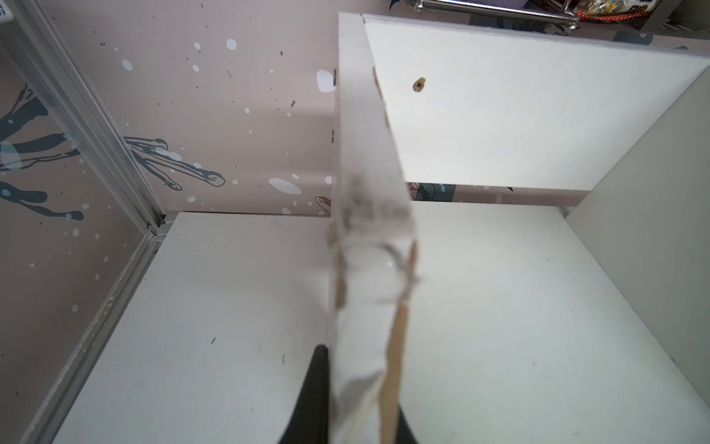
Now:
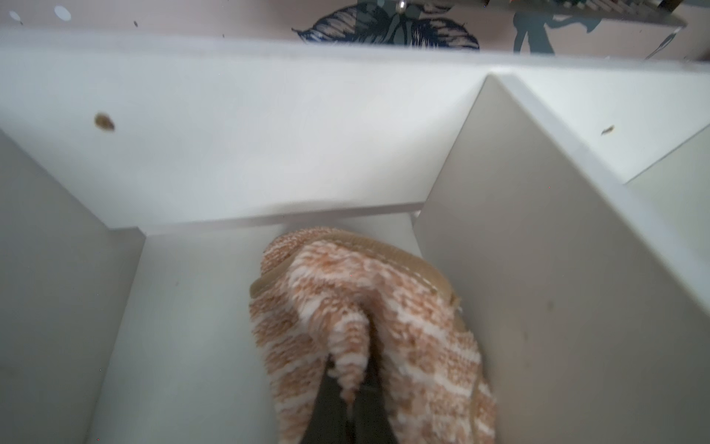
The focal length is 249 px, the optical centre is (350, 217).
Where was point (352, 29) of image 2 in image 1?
hidden
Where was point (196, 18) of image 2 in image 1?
[329, 49]
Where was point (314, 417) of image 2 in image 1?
on the gripper
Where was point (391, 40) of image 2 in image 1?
hidden
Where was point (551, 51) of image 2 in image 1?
hidden
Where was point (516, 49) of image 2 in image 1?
hidden
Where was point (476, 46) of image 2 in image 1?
hidden
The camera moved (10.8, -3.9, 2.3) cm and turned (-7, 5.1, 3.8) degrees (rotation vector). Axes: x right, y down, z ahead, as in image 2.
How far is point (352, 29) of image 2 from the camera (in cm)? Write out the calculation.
Same point in image 1: hidden, so can't triangulate
Depth ≈ 33.7 cm
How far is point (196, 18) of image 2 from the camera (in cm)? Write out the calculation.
Same point in image 1: (329, 49)
Lens distortion: small, but non-square pixels can throw off triangulation
Depth ≈ 29.6 cm
